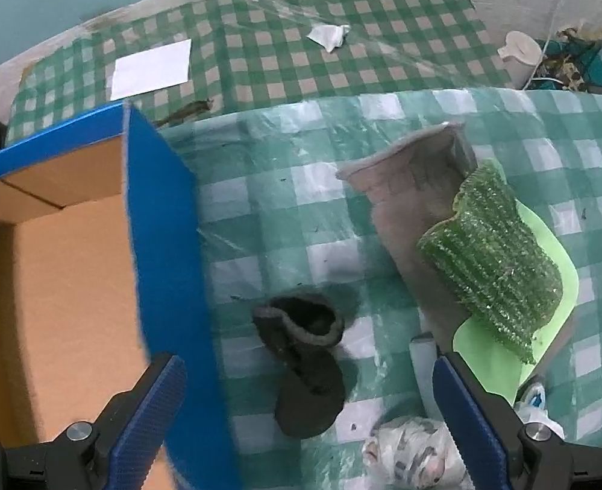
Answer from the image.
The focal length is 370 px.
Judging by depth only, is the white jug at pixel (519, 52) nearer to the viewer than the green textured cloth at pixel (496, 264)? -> no
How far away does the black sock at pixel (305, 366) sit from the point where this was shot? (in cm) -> I'd say 22.0 cm.
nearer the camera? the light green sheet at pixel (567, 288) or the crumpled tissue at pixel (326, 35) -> It's the light green sheet.
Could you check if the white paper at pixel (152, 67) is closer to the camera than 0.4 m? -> no
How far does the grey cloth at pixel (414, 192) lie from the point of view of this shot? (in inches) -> I'd say 8.0 in.
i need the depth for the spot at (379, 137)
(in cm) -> Somewhere near 27.1 cm.
